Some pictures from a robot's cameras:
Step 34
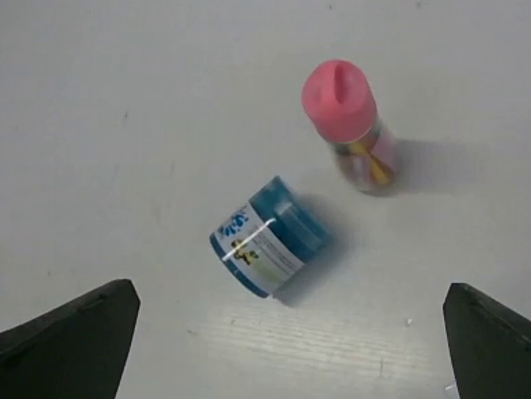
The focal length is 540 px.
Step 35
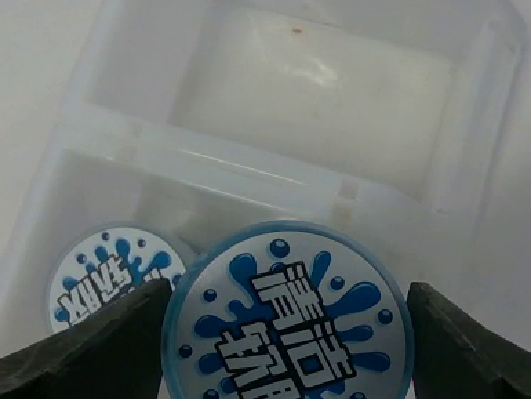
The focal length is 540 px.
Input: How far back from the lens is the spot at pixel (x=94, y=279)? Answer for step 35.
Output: roughly 21.6 centimetres
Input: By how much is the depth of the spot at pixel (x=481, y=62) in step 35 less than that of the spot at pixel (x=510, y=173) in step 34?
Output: 14.4 centimetres
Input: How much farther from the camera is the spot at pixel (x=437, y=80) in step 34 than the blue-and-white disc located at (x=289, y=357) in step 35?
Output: 30.9 centimetres
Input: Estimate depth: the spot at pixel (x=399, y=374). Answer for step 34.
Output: roughly 37.1 centimetres
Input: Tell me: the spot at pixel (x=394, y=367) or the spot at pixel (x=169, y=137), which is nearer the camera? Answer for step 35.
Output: the spot at pixel (x=394, y=367)
